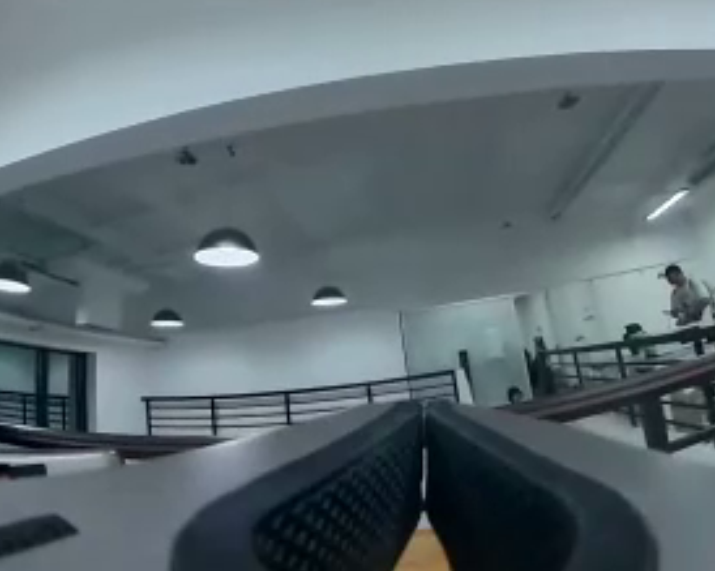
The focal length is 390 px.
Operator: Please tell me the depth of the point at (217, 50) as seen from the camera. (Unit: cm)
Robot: Roughly 147.9 cm.
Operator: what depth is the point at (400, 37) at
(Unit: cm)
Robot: 131.9 cm, roughly.
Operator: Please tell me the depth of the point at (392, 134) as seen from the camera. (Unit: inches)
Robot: I'd say 156.2 in.
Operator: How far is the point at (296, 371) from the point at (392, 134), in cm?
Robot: Around 432.0 cm, point to point.
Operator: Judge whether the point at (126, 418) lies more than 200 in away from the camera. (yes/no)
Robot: yes
